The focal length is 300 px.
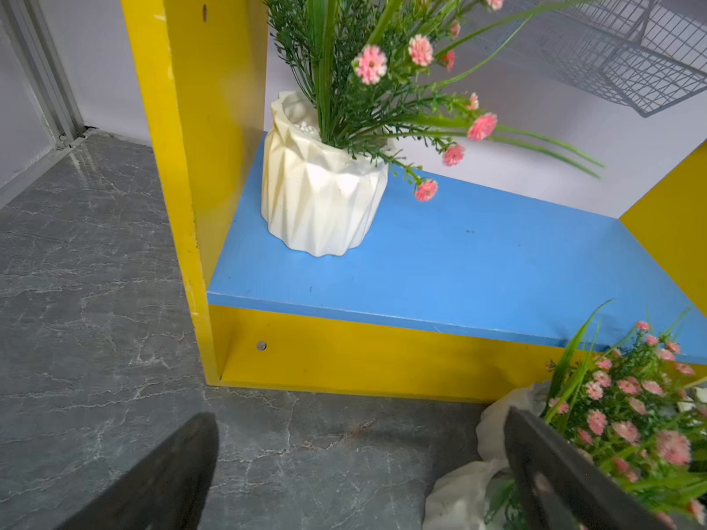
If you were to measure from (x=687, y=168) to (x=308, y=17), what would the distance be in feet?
1.520

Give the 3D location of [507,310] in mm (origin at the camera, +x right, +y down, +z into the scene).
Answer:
(127, 35, 245)

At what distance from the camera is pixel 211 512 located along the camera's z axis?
0.232 meters

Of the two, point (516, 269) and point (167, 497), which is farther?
point (516, 269)

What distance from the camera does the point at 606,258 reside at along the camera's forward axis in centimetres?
33.9

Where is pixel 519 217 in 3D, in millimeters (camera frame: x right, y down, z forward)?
(194, -53, 346)

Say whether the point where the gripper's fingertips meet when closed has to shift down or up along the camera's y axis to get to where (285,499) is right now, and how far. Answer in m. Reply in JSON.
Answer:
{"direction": "down", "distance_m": 0.132}

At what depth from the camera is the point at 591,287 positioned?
29.7 centimetres

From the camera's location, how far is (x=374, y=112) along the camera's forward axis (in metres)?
0.161

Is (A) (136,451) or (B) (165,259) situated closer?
(A) (136,451)

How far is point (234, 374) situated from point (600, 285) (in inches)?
14.79

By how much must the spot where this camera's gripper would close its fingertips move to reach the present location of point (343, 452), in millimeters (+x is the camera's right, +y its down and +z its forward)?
(-10, 115, 185)

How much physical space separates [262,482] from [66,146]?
556 mm

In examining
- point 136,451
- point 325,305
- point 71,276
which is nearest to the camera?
point 325,305

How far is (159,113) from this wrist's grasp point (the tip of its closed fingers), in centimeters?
12.5

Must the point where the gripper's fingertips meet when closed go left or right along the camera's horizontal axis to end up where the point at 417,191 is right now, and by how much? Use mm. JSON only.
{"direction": "right", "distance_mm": 27}

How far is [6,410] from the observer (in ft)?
0.782

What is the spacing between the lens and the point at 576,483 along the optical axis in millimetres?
66

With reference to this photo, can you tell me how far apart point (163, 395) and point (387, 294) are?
22.3cm

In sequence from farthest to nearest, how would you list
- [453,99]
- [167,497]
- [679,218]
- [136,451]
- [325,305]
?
[679,218] > [136,451] > [325,305] > [453,99] > [167,497]

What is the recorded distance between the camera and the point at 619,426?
17.9 cm

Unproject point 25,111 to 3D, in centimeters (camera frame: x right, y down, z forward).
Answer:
(-45.7, -20.1, 41.5)

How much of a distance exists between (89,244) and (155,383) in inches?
7.40

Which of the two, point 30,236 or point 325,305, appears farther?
point 30,236

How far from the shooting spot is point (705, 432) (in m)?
0.179

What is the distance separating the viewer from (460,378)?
352mm

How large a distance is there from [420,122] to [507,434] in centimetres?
12.2
